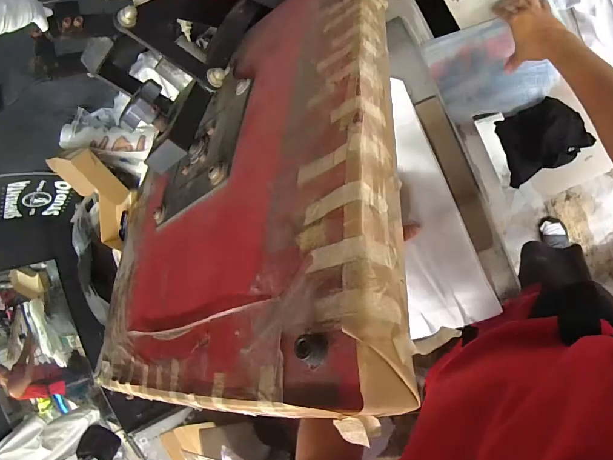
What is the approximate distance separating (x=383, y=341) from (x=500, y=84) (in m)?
0.524

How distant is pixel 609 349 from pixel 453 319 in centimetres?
31.2

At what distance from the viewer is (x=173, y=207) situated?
0.361 m

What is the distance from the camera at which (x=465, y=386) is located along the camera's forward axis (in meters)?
0.354

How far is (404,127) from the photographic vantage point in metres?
0.493

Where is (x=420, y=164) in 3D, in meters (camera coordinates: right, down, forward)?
(0.155, -0.091, 0.493)

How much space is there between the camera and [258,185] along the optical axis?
261 mm

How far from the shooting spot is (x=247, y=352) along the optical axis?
0.200 m

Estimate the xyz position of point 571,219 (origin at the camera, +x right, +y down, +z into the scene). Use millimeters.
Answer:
(925, -25, 1085)

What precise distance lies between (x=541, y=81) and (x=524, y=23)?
0.384ft

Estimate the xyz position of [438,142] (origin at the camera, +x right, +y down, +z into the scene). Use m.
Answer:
(0.176, -0.119, 0.474)

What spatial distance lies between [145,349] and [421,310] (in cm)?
40.7

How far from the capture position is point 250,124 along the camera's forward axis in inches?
12.24

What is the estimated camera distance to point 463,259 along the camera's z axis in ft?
1.608

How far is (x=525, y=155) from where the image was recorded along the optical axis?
1.602ft

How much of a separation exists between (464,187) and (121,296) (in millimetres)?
457

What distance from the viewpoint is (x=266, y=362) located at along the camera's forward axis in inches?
7.35
